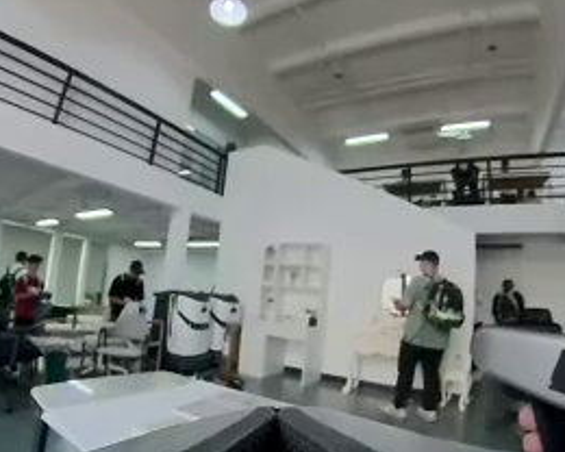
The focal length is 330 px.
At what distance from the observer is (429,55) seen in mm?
5791

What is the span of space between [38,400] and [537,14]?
285.76 inches

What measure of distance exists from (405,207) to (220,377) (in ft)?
10.111

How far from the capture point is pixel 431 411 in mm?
2823

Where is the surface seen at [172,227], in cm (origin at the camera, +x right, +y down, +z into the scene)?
(-161.0, 0.5, 468.5)

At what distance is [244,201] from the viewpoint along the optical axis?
5252 mm

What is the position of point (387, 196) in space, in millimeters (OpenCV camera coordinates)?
(1368, -389, 4192)

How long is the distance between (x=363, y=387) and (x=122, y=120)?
15.675 feet

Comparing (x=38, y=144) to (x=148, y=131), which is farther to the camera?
(x=148, y=131)

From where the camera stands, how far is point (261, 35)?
19.379 feet

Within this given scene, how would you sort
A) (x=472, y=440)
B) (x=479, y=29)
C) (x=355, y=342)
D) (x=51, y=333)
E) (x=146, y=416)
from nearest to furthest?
(x=146, y=416) < (x=472, y=440) < (x=51, y=333) < (x=355, y=342) < (x=479, y=29)

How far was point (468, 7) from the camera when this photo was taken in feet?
15.365

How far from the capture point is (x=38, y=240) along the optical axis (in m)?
6.479

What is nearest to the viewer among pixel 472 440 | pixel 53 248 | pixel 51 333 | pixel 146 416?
pixel 146 416

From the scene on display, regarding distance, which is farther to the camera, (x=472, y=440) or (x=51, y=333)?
(x=51, y=333)

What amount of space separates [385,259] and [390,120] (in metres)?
4.875

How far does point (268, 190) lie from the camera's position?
16.586 ft

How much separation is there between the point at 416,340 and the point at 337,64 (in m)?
5.490

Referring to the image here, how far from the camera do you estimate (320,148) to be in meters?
8.600

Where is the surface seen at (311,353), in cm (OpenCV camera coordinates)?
(37.7, 158.9, 392.7)

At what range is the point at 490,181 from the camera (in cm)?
501.6

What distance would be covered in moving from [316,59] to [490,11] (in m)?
3.241

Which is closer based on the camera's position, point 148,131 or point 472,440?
point 472,440
